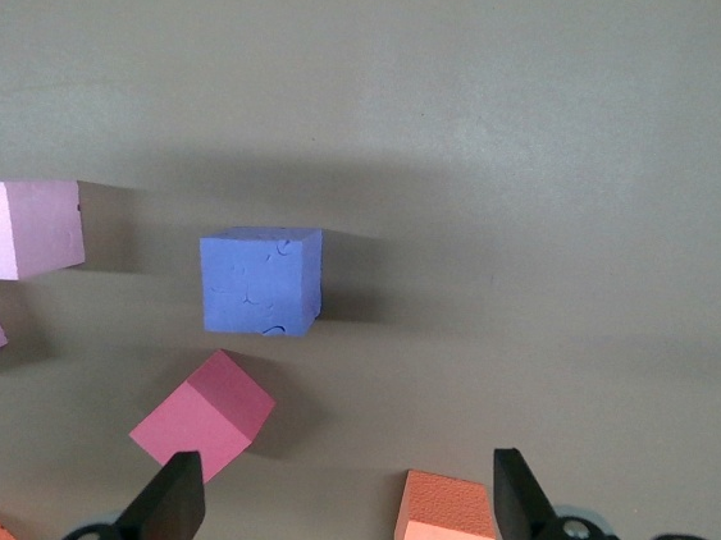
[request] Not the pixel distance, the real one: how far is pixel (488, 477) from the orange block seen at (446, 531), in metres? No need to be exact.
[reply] 0.07 meters.
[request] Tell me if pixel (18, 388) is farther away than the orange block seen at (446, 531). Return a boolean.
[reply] True
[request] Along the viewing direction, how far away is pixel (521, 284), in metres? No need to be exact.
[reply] 0.34 meters.
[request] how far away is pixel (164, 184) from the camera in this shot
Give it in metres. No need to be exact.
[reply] 0.35 meters.
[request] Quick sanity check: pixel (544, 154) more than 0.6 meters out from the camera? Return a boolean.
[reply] False
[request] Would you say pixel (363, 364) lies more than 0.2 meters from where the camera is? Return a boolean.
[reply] True
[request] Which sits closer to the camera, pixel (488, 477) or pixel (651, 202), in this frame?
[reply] Pixel (651, 202).
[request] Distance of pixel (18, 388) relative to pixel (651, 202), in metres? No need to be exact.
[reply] 0.49 meters.
